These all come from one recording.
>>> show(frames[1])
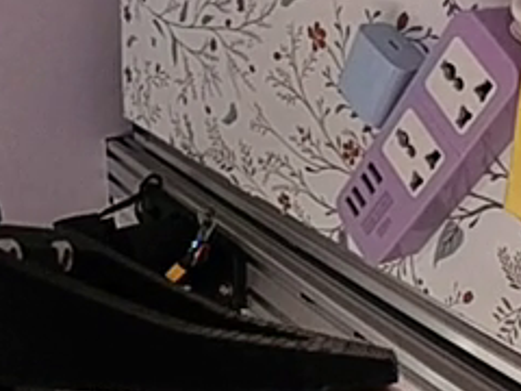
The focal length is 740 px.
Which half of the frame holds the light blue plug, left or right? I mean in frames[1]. Right.
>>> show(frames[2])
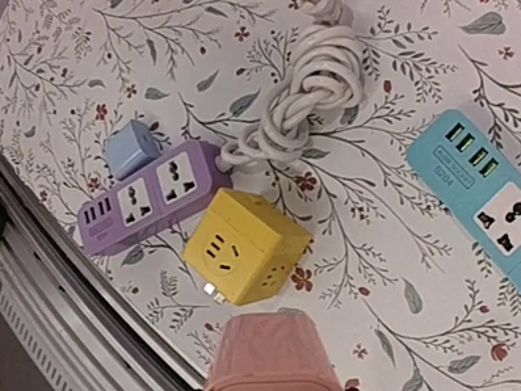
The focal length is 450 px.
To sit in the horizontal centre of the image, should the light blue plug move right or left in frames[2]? Right.
